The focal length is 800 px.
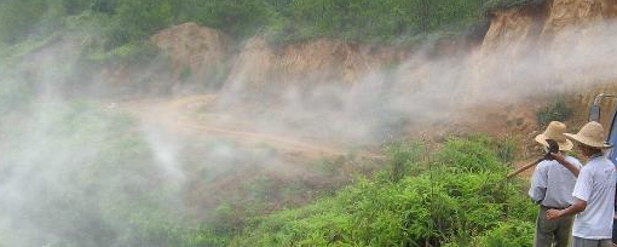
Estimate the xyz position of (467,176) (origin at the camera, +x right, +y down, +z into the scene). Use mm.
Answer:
(1886, 624, 9398)

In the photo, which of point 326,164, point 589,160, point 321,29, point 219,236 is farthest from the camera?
point 321,29

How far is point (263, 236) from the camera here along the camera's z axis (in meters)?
14.2

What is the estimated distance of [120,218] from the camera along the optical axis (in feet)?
61.4

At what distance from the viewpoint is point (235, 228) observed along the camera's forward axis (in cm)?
1726

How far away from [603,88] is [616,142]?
12831mm

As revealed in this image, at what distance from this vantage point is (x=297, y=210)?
16.0m

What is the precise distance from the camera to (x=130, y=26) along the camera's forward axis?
4423 centimetres

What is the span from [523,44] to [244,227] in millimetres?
11978

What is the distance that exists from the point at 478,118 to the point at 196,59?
65.8ft

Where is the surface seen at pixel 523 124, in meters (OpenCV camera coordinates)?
(6.25, 0.02, 22.97)

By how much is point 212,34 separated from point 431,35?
15420 mm

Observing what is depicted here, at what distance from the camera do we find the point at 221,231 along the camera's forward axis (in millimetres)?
17204

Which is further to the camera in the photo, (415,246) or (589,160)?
(415,246)

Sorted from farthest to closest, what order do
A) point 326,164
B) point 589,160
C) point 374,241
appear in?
point 326,164, point 374,241, point 589,160

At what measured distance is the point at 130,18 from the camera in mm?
44456

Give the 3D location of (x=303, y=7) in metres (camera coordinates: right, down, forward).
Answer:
(-0.22, -4.97, 34.71)

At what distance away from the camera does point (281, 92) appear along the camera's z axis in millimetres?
34399

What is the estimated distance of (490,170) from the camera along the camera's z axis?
10693mm

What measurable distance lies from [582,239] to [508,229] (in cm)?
170

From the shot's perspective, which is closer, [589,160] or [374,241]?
[589,160]

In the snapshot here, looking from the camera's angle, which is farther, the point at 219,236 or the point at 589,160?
the point at 219,236

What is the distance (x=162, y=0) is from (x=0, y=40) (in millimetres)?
13598
